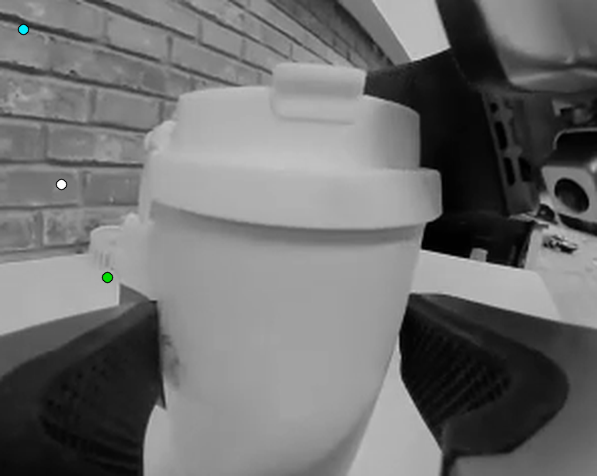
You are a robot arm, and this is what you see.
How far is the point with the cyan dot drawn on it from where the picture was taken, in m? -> 0.224 m
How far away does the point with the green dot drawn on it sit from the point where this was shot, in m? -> 0.347 m
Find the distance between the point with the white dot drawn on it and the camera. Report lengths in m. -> 0.339 m
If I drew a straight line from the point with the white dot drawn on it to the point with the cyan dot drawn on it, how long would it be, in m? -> 0.209 m
